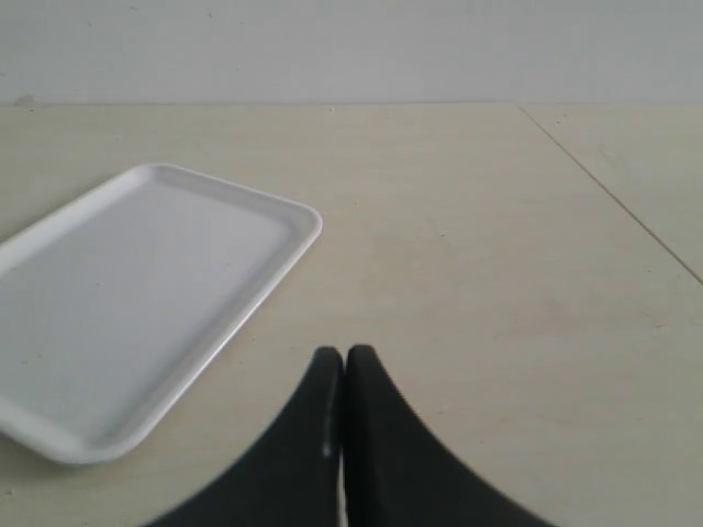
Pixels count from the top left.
The tray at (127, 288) is positioned to the gripper's left.
Seen from the camera, the tray lies at a depth of 37 cm.
